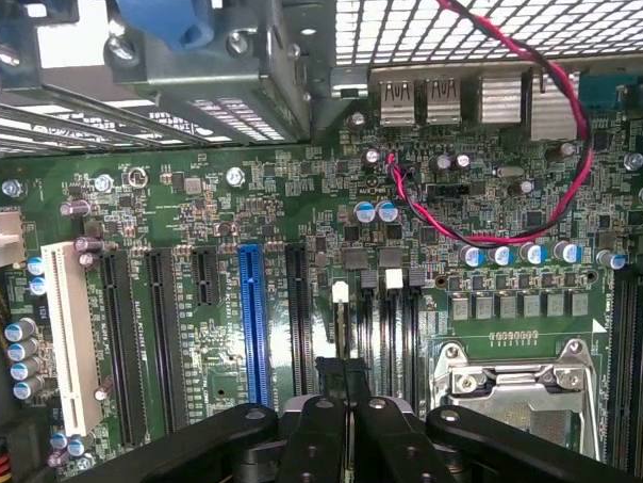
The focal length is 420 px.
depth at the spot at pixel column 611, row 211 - 0.18 m
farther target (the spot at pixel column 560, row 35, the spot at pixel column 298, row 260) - the spot at pixel column 298, row 260
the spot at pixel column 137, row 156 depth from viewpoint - 0.18 m
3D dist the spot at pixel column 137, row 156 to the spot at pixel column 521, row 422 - 0.21 m
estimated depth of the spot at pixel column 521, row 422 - 0.19 m
